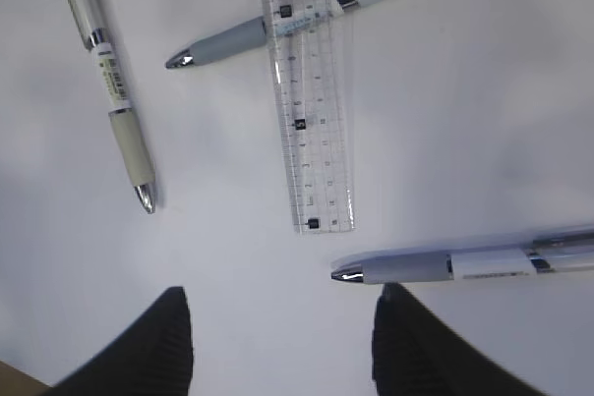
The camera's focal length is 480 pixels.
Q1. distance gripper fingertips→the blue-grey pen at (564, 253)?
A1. Around 14.5 cm

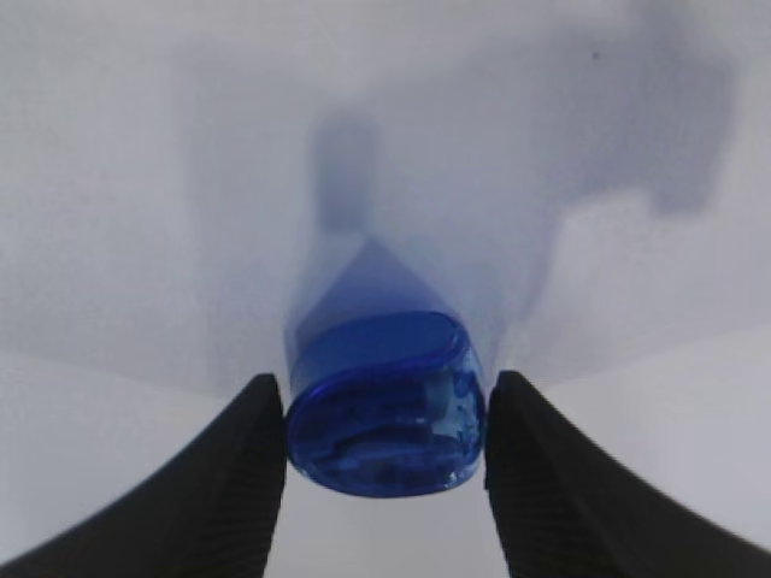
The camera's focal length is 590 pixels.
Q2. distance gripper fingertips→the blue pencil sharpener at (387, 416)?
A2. Around 1.0 cm

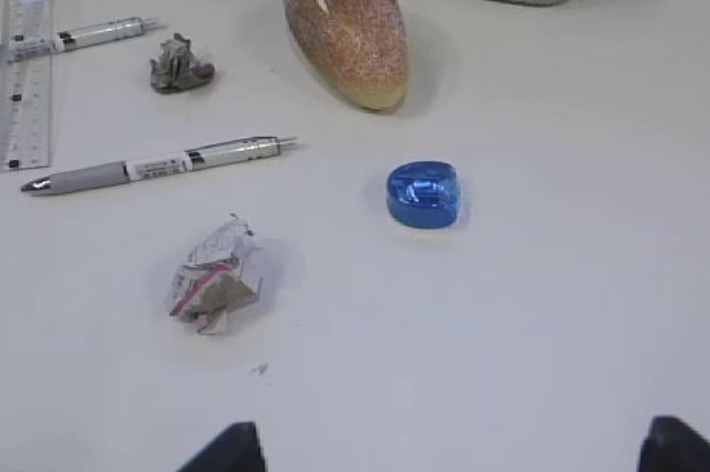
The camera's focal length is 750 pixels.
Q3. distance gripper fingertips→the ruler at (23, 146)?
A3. Around 41.1 cm

